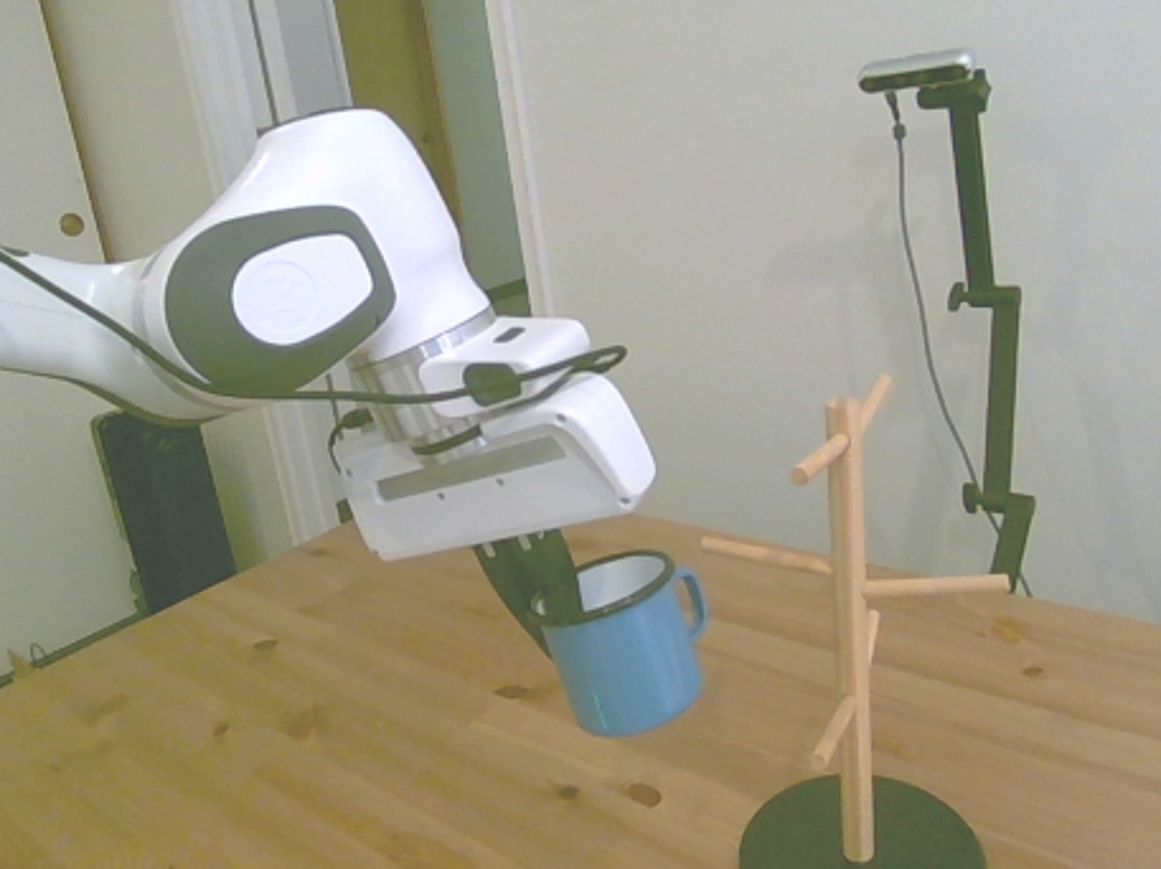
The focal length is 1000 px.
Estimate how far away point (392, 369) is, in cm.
53.2
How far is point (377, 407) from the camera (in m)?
0.55
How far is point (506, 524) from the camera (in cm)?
57.0
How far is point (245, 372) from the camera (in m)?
0.46
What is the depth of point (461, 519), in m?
0.58
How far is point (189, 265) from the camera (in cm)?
45.2
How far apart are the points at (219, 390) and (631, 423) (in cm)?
20.9
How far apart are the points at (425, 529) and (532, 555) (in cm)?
6.9
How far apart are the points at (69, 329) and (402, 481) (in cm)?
19.6
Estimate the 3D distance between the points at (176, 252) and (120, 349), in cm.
8.6
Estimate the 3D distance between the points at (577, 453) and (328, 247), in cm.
16.5
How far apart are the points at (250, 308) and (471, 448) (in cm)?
15.7
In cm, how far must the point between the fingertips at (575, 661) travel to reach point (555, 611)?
4.4
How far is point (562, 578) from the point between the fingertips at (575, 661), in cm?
6.0
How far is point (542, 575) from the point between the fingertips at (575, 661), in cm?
6.7
